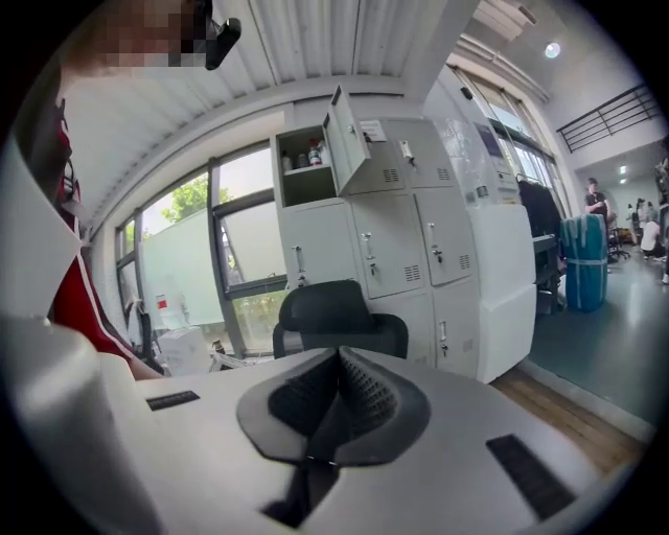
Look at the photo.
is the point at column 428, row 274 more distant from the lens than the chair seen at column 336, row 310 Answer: Yes.
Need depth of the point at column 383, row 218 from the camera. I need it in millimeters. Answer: It's about 649 mm away.
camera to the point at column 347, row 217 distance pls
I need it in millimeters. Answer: I'd estimate 650 mm.
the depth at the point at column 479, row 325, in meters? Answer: It's roughly 0.662 m from the lens.
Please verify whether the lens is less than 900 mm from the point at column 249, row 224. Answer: No.
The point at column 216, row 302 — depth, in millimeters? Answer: 1408 mm from the camera.
